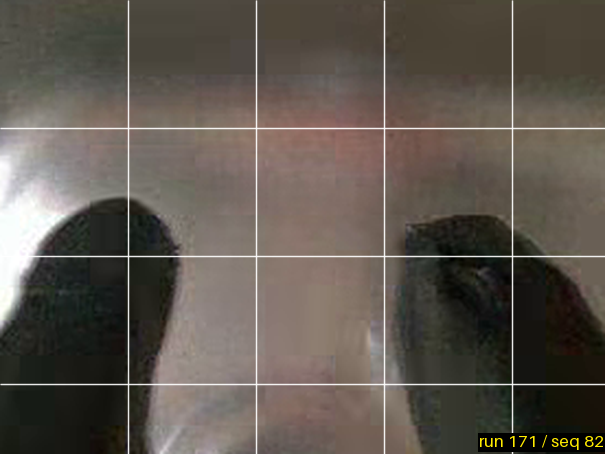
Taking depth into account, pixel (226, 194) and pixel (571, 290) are 248 millimeters apart.
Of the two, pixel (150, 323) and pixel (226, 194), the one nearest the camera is pixel (150, 323).
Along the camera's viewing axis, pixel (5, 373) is 69 millimeters out.
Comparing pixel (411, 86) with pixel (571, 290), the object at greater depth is pixel (411, 86).
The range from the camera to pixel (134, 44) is 305 millimeters.
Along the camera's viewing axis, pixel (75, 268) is 86 millimeters out.
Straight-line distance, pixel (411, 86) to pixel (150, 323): 219 millimeters.
